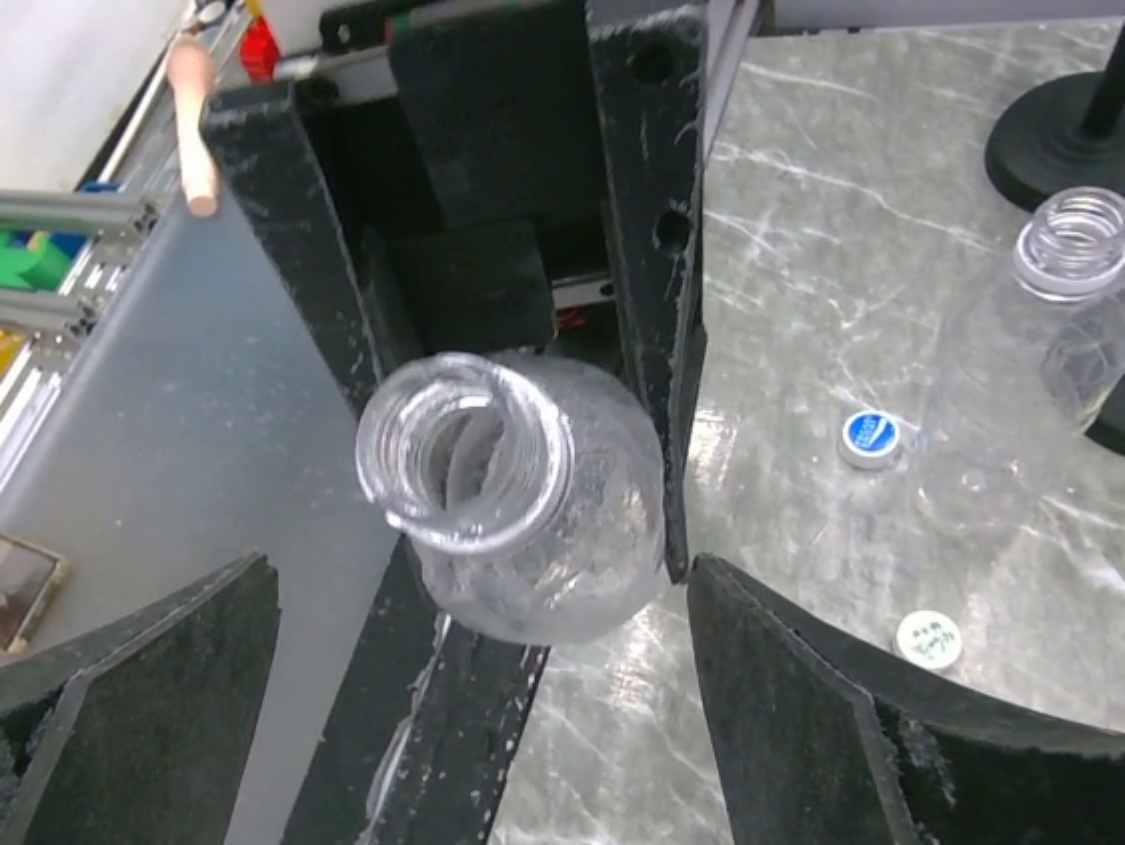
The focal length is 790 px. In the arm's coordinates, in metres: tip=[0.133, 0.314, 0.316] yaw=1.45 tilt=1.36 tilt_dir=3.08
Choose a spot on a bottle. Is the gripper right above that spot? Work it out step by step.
Bottle: pixel (515, 461)
Spot straight below the gripper: (481, 574)
Gap right in the image ≈ 0.015 m
Gap up in the image ≈ 0.006 m
Image right, in the arm's axes = (cos(yaw), sin(yaw)) = (cos(1.45), sin(1.45)) = (0.121, 0.993)
Image up, in the arm's axes = (-sin(yaw), cos(yaw)) = (-0.993, 0.121)
Move = gap right × image right + gap up × image up = 0.015 × (0.121, 0.993) + 0.006 × (-0.993, 0.121) = (-0.004, 0.016) m
Target = tip + move = (0.133, 0.314) + (-0.004, 0.016) = (0.129, 0.330) m
Distance to move = √((-0.004)² + 0.016²) = 0.016 m
Lined up (within 0.02 m)? 0.016 < 0.02, so yes
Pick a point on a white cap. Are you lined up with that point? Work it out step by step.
White cap: pixel (927, 639)
Spot straight below the gripper: (481, 574)
Gap right in the image ≈ 0.130 m
Gap up in the image ≈ 0.054 m (as if seen from straight overhead; perspective puts the point's pixel below the landing spot)
Image right, in the arm's axes = (cos(yaw), sin(yaw)) = (cos(1.45), sin(1.45)) = (0.121, 0.993)
Image up, in the arm's axes = (-sin(yaw), cos(yaw)) = (-0.993, 0.121)
Move = gap right × image right + gap up × image up = 0.130 × (0.121, 0.993) + 0.054 × (-0.993, 0.121) = (-0.038, 0.136) m
Target = tip + move = (0.133, 0.314) + (-0.038, 0.136) = (0.095, 0.450) m
Distance to move = √((-0.038)² + 0.136²) = 0.141 m
Lined up (within 0.02 m)? 0.141 ≥ 0.02, so no
